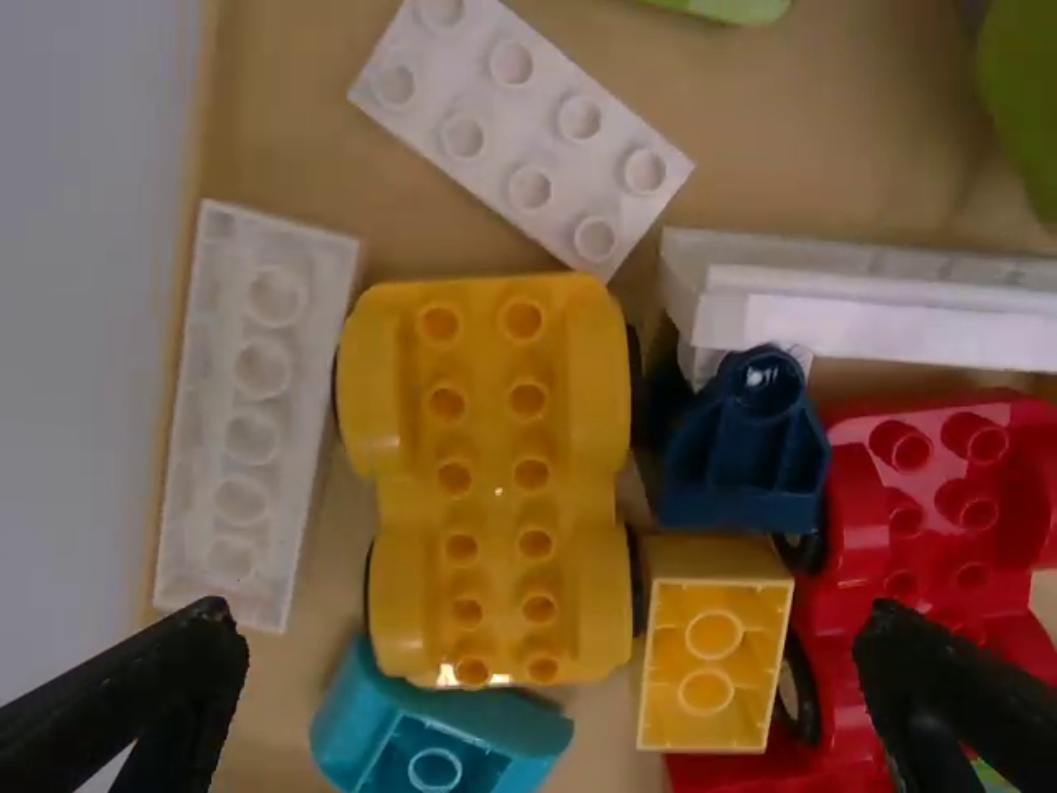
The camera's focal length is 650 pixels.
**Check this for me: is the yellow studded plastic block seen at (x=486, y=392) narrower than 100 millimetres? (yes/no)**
Yes.

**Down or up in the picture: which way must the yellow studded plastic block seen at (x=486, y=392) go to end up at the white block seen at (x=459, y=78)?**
up

